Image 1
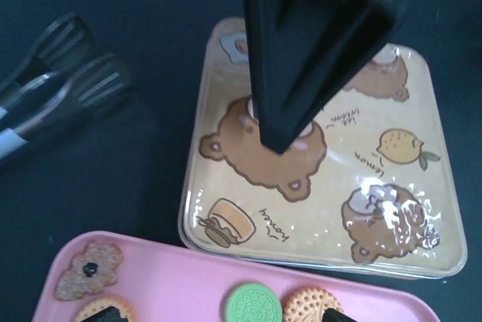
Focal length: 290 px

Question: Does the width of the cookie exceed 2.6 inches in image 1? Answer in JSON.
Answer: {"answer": false}

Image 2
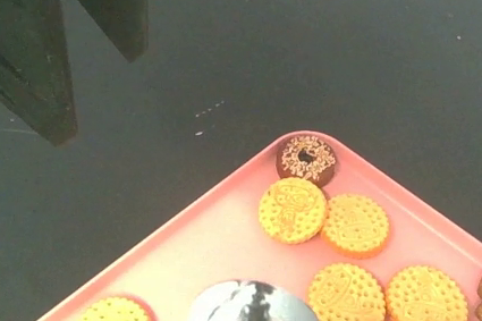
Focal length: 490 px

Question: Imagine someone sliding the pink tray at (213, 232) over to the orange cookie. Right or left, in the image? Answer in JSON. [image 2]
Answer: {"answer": "right"}

